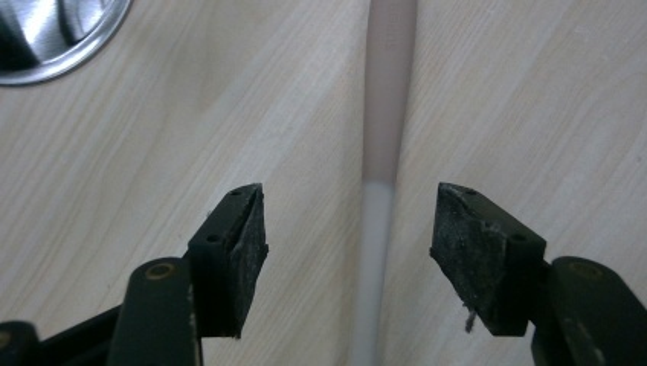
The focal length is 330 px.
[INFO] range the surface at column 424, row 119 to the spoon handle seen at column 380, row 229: 6.1 centimeters
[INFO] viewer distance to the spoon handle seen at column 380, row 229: 16.5 centimeters
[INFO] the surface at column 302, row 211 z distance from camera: 17.2 centimeters
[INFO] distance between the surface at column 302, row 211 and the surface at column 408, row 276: 6.3 centimeters
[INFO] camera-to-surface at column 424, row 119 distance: 17.2 centimeters
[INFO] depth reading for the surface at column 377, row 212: 16.4 centimeters
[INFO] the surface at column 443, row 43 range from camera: 17.4 centimeters
